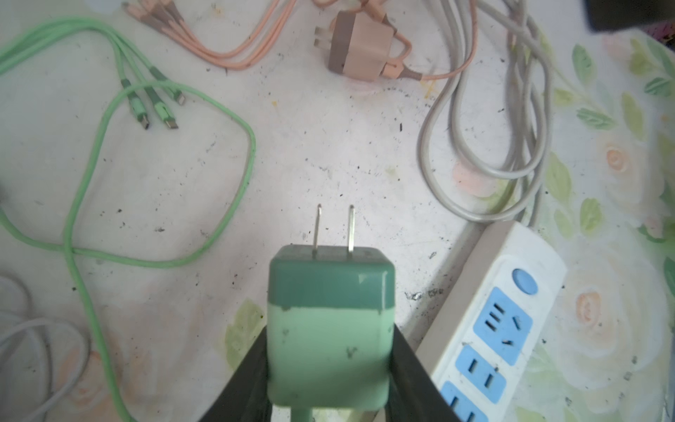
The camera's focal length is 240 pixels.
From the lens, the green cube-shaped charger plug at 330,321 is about 72 mm away.
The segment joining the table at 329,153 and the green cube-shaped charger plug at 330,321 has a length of 149 mm.
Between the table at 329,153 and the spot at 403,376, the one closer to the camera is the spot at 403,376.
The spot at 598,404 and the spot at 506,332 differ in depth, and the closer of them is the spot at 506,332.
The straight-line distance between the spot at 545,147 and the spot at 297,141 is 217 mm.
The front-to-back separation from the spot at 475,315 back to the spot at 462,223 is 46 mm.
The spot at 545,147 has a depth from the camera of 208 mm.
